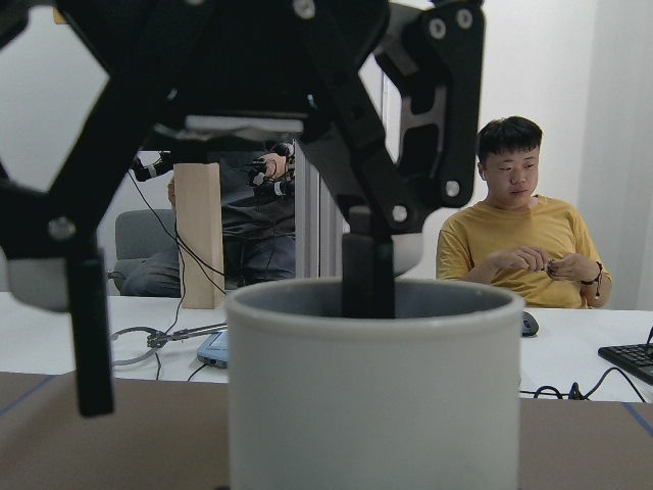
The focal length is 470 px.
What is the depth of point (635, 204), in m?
2.428
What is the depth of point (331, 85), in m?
0.137
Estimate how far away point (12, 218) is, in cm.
11.5
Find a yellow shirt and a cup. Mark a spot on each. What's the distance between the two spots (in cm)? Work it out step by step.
Yellow shirt: at (480, 230), depth ≈ 156.2 cm
Cup: at (402, 402), depth ≈ 10.2 cm
Difference across the image ≈ 49.4 cm
Depth difference = 156.2 − 10.2 = 146.0 cm
Straight-line distance = √(difference across the image² + depth difference²) = √(49.4² + 146.0²) = 154.1 cm
